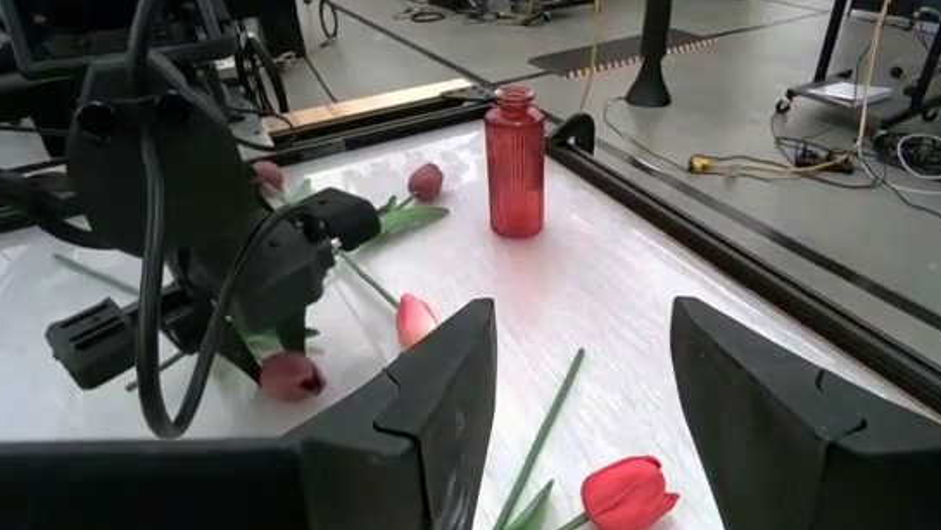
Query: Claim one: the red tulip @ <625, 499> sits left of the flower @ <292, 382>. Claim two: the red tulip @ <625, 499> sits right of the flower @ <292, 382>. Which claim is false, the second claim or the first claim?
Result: The first claim
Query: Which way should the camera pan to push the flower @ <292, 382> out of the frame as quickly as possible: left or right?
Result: Right
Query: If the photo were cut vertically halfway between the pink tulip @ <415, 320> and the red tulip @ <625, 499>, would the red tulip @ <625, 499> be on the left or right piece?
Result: Right
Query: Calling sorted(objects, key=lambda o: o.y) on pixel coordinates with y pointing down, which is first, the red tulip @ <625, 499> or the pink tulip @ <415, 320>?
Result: The pink tulip
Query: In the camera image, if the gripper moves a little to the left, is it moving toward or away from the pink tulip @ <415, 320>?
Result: Toward
